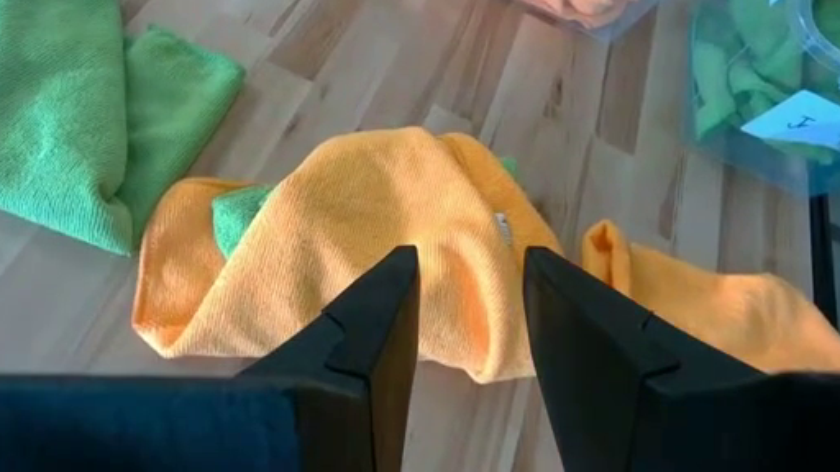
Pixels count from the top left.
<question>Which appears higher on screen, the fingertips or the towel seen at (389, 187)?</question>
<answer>The towel seen at (389, 187) is higher in the picture.</answer>
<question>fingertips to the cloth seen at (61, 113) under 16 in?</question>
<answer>Yep.</answer>
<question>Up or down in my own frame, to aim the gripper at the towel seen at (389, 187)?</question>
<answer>The gripper should go down.</answer>
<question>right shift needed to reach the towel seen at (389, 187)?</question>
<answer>Nope.</answer>
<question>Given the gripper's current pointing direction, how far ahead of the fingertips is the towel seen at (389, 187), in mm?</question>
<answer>207 mm more.</answer>
